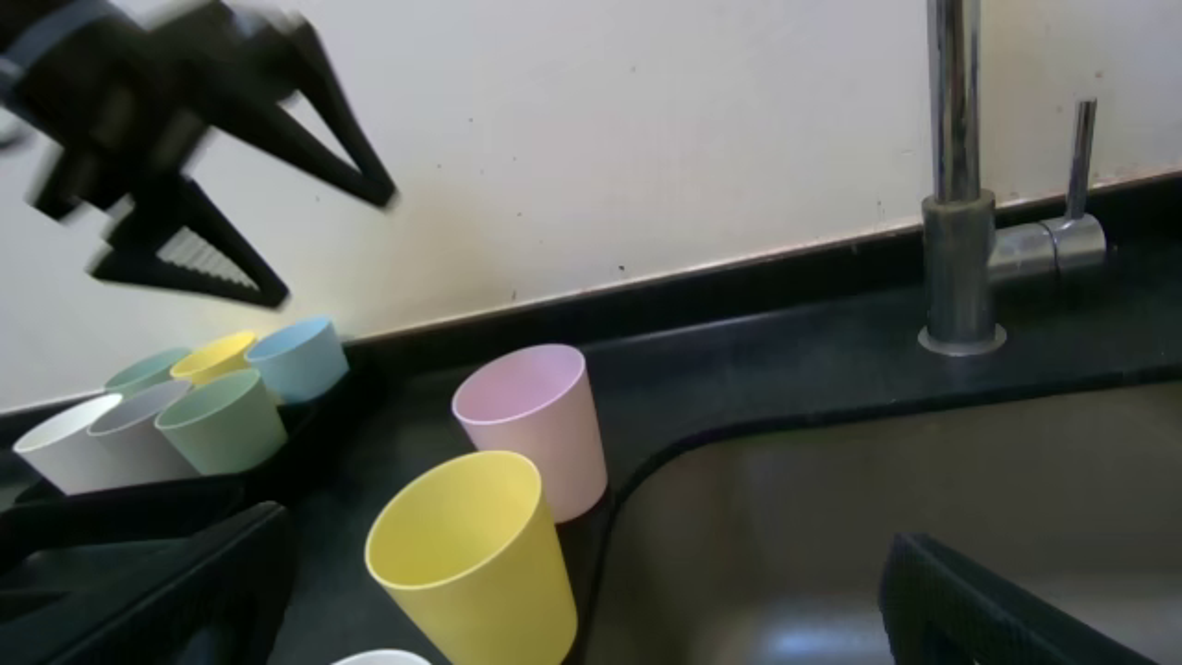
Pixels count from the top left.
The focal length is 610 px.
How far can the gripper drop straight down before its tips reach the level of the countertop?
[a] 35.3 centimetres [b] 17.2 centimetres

b

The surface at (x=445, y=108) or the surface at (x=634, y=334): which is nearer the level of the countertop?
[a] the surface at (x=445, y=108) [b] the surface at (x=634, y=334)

b

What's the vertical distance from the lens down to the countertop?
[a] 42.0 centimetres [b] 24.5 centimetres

b

